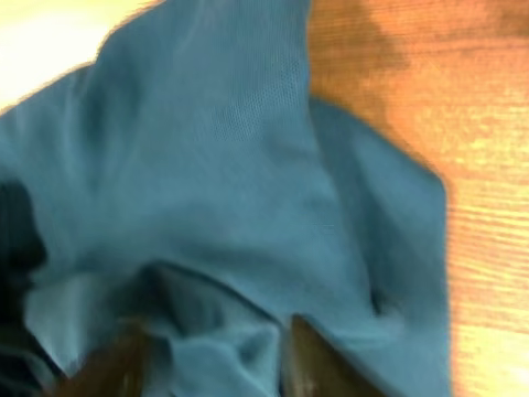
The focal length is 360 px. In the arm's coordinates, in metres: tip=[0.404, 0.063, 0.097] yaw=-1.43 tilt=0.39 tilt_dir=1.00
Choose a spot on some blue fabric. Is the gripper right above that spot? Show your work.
Blue fabric: at (214, 188)
Spot straight below the gripper: (280, 234)
Offset right in the image ≈ -0.036 m
Offset up in the image ≈ 0.022 m
Image right, in the arm's axes = (cos(yaw), sin(yaw)) = (cos(-1.43), sin(-1.43)) = (0.140, -0.990)
Image up, in the arm's axes = (-sin(yaw), cos(yaw)) = (0.990, 0.140)
Move = offset right × image right + offset up × image up = -0.036 × (0.140, -0.990) + 0.022 × (0.990, 0.140) = (0.017, 0.039) m
Target = tip + move = (0.404, 0.063) + (0.017, 0.039) = (0.421, 0.102) m
Length of the move = √(0.017² + 0.039²) = 0.043 m
Lined up (within 0.02 m)? 0.043 ≥ 0.02, so no
